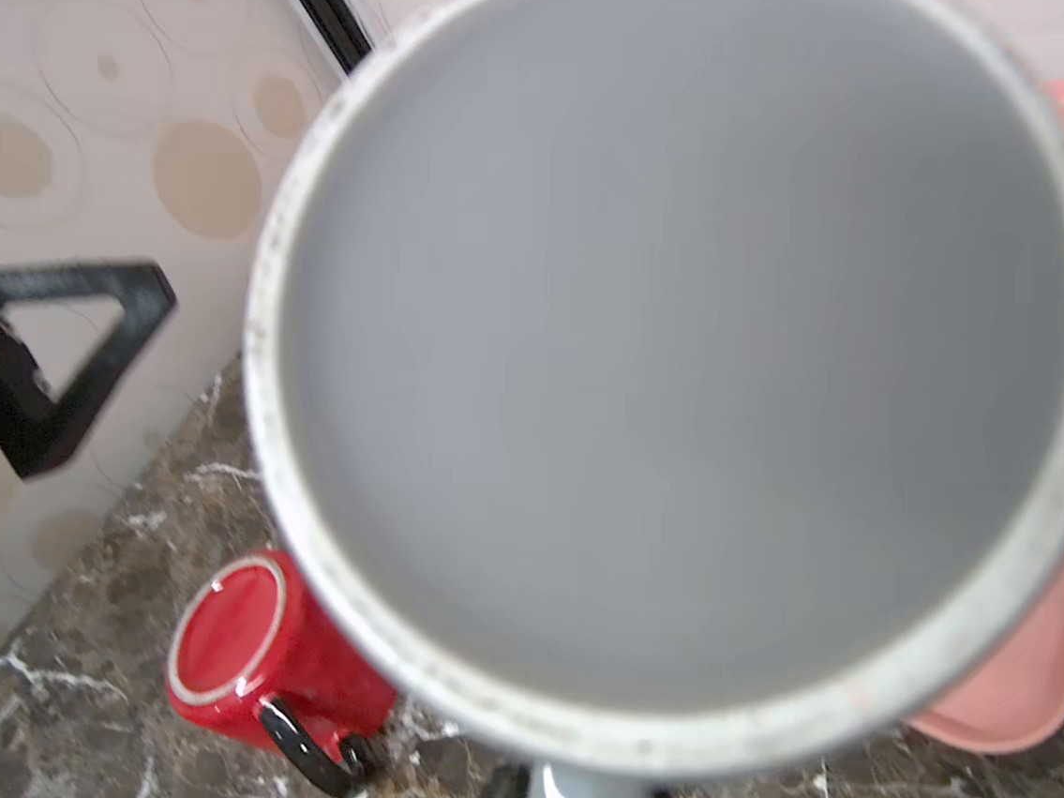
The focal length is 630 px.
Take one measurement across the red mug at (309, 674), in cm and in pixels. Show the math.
Real size ≈ 11.5 cm
Edges: (185, 610), (387, 715)
Size in pixels = sqrt((387 - 185)^2 + (715 - 610)^2) = 228 px
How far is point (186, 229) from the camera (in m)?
0.628
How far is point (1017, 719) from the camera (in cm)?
23.9
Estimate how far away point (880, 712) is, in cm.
5.0
